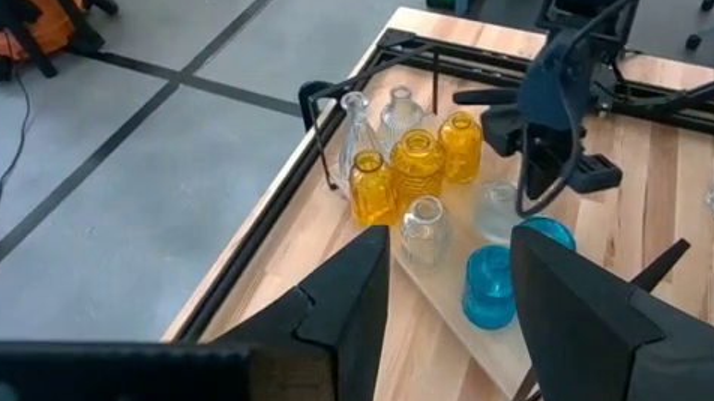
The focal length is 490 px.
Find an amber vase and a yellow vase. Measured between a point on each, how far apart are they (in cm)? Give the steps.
Amber vase: pixel (371, 174), depth ~ 58.2 cm
Yellow vase: pixel (461, 134), depth ~ 63.6 cm
Gap in the image plane ~ 12.4 cm
Depth gap = 63.6 - 58.2 = 5.4 cm
Straight-line distance = sqrt(gap in the image plane**2 + depth gap**2) = sqrt(12.4**2 + 5.4**2) = 13.5 cm
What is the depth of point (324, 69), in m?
2.302
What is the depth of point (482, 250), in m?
0.516
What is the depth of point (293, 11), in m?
2.650
